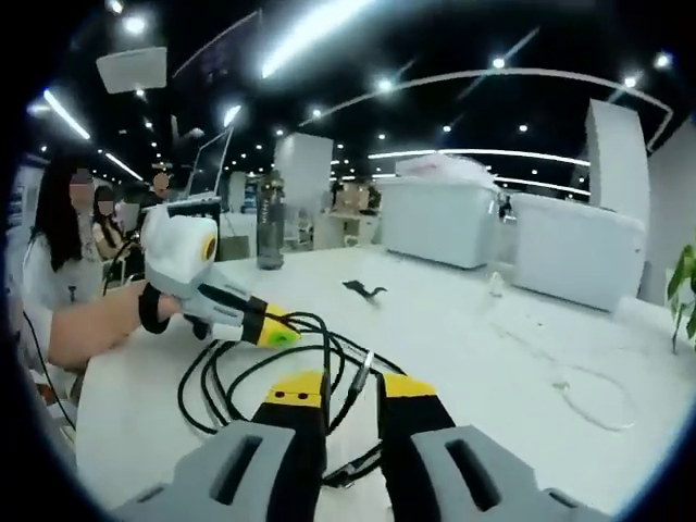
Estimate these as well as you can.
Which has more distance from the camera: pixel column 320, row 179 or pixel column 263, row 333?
Pixel column 320, row 179.
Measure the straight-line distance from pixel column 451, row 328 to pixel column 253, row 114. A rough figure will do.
5.1 metres.
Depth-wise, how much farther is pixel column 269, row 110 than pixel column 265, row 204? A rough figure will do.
3.2 metres.
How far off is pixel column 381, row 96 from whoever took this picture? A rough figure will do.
3.3 metres.
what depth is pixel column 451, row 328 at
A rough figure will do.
0.3 metres.
